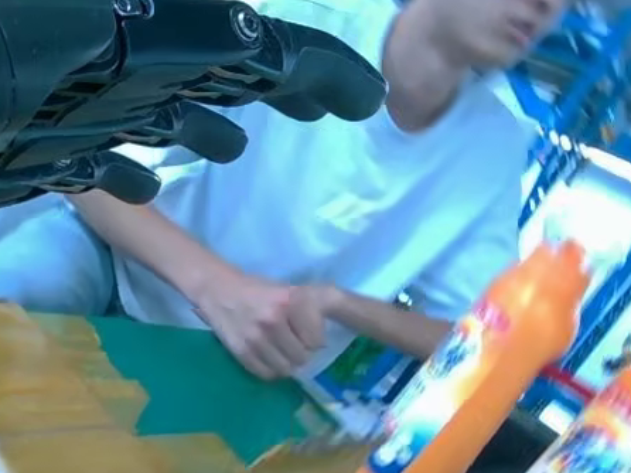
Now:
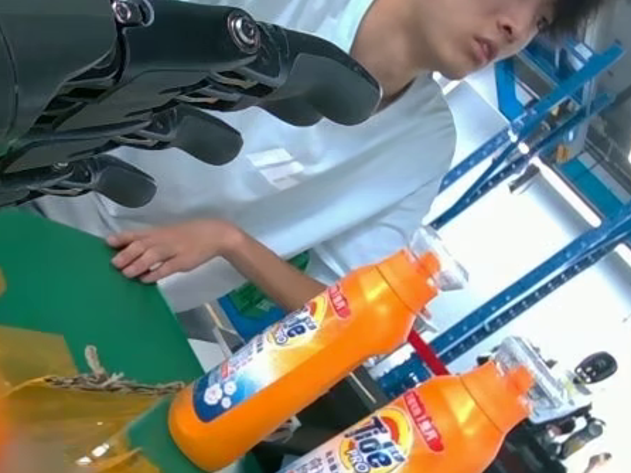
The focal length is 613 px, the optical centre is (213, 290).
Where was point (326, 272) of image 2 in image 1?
[433, 305]
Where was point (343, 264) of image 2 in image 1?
[450, 292]
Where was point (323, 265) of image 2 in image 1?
[428, 299]
